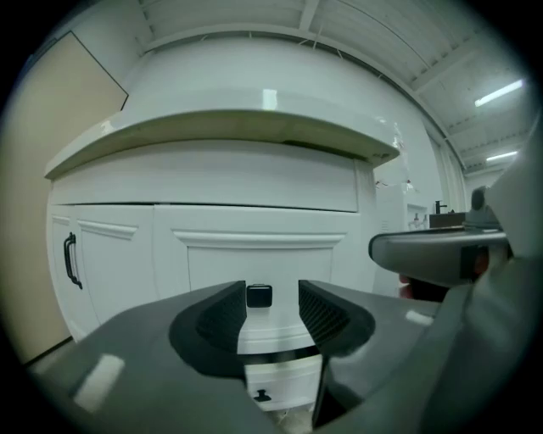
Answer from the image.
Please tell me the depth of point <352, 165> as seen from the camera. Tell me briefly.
The range from the camera to point <352, 165> is 18.6 centimetres.

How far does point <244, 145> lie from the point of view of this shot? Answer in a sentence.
In this image, the depth of point <244, 145> is roughly 14.3 centimetres.

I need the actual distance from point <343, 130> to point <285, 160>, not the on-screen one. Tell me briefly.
The straight-line distance between point <343, 130> and point <285, 160> is 8.9 centimetres.

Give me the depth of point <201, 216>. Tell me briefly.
In camera coordinates, point <201, 216> has a depth of 13.5 centimetres.

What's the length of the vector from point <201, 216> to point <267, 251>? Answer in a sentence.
The vector from point <201, 216> to point <267, 251> has a length of 8.7 centimetres.

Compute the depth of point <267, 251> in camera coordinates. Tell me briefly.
In camera coordinates, point <267, 251> has a depth of 14.9 centimetres.

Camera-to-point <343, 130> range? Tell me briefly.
From the lens, point <343, 130> is about 13.8 centimetres away.

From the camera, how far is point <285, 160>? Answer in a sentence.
The distance from the camera to point <285, 160> comes out to 16.1 centimetres.

